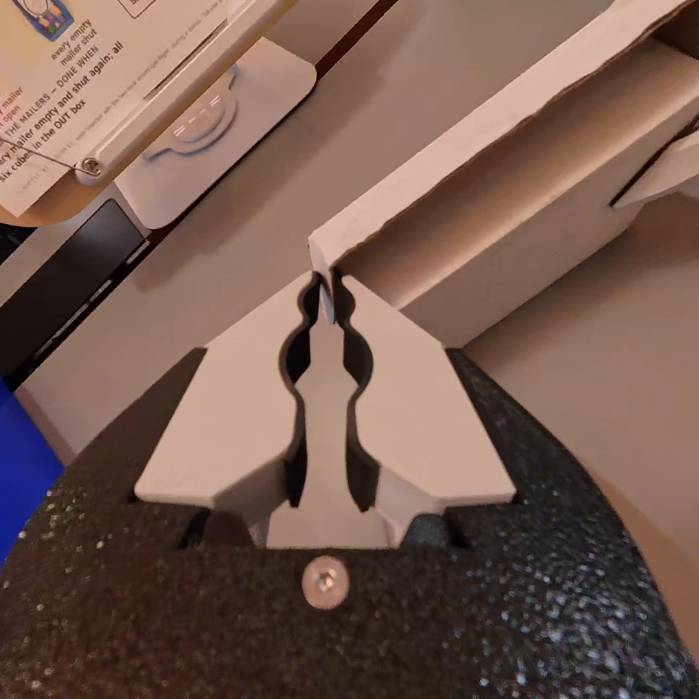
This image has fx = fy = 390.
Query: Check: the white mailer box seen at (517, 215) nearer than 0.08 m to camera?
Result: nope
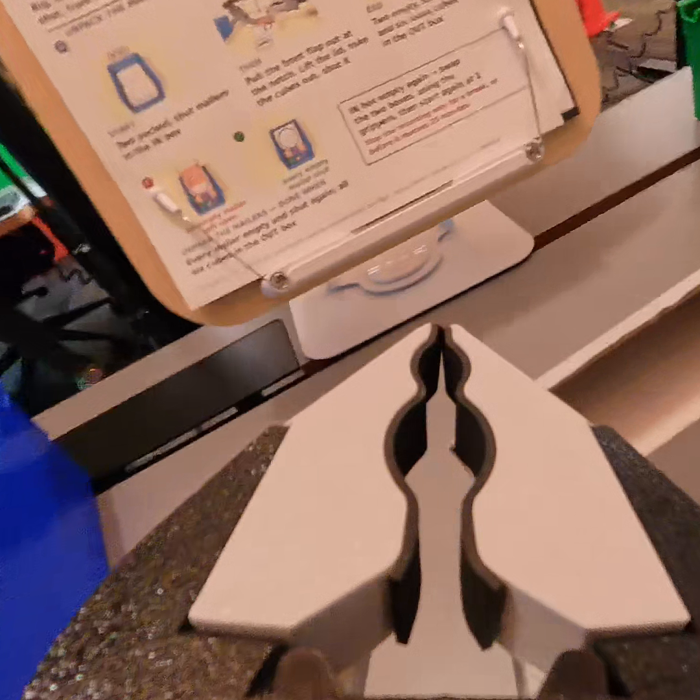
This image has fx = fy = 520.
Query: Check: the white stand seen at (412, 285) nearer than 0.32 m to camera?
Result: nope
